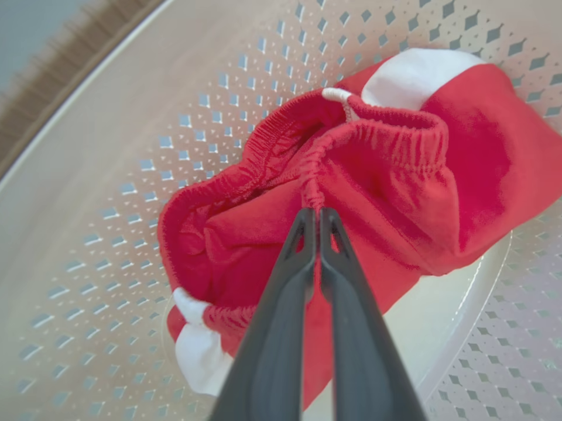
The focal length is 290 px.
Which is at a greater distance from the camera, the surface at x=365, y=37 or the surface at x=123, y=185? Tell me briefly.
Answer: The surface at x=365, y=37, by depth.
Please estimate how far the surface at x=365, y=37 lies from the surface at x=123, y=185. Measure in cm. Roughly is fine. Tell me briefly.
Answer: About 13 cm.
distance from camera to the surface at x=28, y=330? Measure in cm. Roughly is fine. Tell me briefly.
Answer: Around 10 cm.
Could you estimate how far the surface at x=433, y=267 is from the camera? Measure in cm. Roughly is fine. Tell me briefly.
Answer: 12 cm or so.
